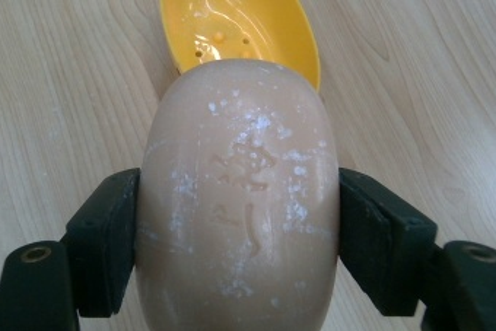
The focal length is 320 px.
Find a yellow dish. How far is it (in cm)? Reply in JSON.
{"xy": [218, 29], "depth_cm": 20.9}
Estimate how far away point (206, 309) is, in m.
0.07
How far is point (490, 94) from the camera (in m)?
0.23
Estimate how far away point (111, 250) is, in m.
0.07
